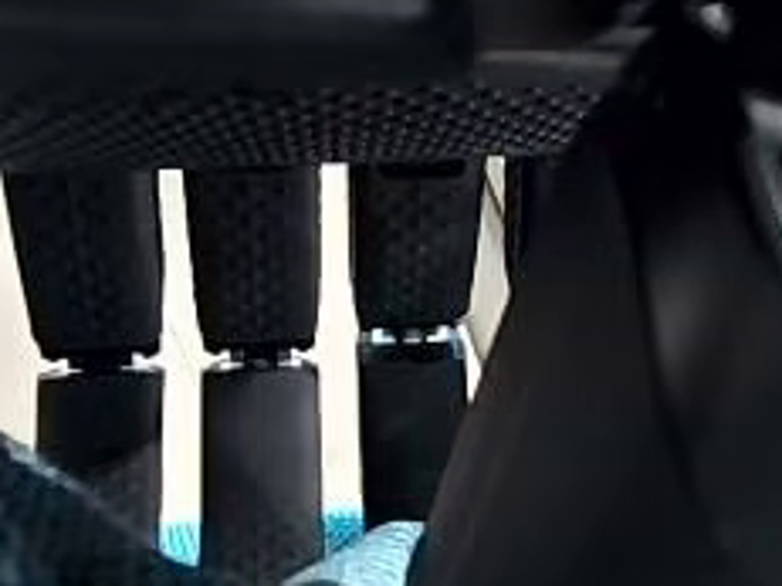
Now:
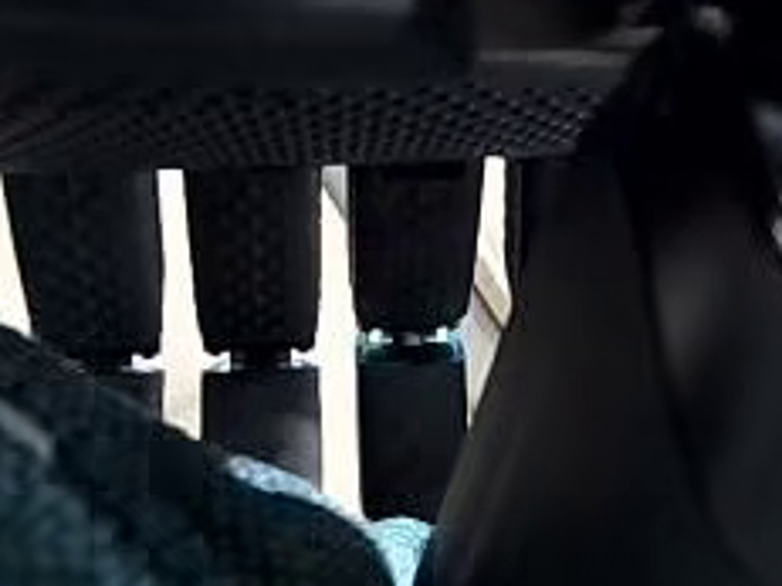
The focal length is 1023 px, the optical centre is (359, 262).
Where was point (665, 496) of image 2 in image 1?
on the gripper
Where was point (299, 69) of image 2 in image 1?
on the gripper
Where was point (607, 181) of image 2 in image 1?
on the gripper
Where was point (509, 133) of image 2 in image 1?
on the gripper
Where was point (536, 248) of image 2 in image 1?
on the gripper
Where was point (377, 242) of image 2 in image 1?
on the gripper
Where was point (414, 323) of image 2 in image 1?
on the gripper
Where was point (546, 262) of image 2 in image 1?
on the gripper
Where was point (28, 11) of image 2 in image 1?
on the gripper
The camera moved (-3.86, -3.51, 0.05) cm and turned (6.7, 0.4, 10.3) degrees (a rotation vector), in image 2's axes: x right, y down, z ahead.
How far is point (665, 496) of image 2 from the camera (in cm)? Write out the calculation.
Match in image 1: it moves with the camera, so can't triangulate
Depth by eye ≈ 6.0 cm
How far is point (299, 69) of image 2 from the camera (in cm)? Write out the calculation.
Match in image 1: it moves with the camera, so can't triangulate
Depth by eye ≈ 6.5 cm
